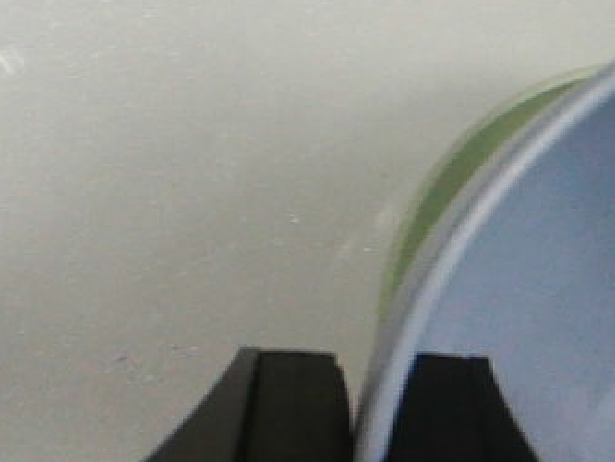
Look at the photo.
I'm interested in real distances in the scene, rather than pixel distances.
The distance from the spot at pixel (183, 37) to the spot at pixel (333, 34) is 46 millimeters.
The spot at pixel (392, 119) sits 281 millimeters from the camera.
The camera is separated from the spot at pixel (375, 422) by 101 millimeters.
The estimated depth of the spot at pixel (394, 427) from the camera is 98 millimeters.
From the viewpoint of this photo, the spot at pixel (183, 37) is 282 millimeters away.
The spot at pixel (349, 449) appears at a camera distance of 95 millimeters.
